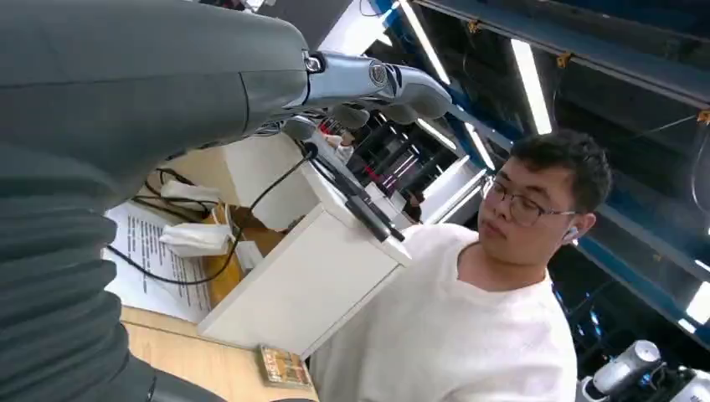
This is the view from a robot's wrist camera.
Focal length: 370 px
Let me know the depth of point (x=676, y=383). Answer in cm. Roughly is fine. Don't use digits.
One hundred forty-two centimetres.
